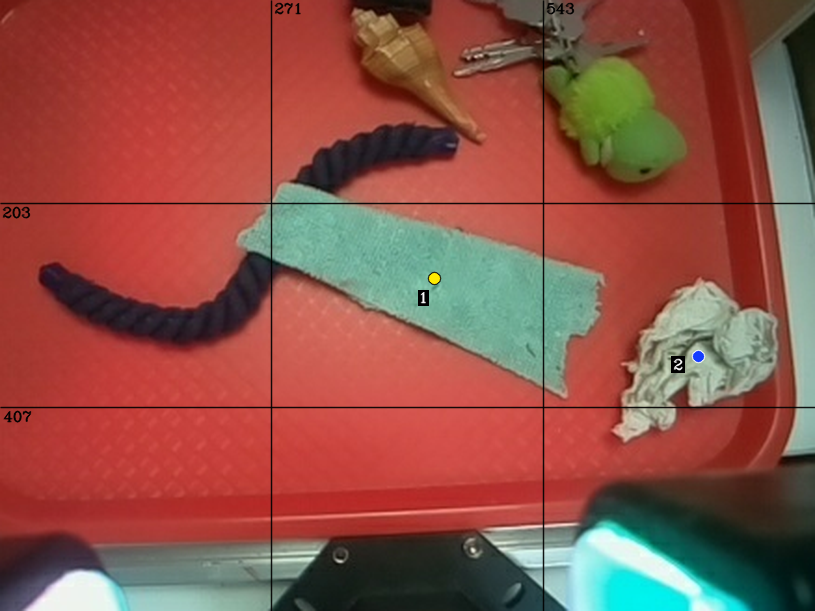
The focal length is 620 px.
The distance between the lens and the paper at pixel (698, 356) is 27.1 centimeters.
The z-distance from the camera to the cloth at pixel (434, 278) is 29.0 centimeters.
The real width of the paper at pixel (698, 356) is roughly 6.6 centimeters.
